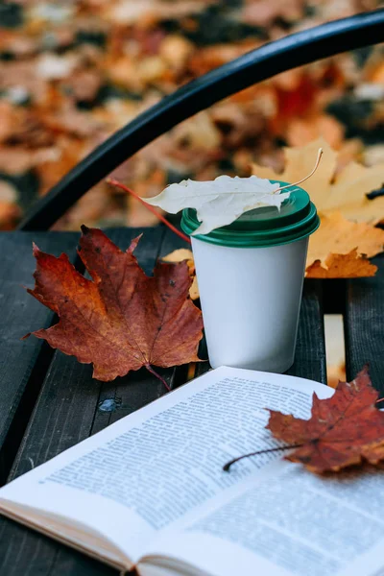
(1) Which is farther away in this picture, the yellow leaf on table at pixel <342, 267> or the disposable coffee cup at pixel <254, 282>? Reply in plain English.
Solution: Farther: the yellow leaf on table
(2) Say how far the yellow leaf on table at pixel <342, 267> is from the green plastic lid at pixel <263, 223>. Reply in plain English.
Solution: About 157 mm, straight-line.
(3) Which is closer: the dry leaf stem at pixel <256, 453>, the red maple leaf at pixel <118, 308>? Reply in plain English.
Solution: The dry leaf stem is closest.
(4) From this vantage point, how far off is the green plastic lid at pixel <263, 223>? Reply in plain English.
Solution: Roughly 672 mm.
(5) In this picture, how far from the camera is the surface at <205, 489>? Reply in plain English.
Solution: Somewhere near 609 mm.
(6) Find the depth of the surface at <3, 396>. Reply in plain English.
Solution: That's 722 mm.
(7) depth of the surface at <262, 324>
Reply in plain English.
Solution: About 715 mm from the camera.
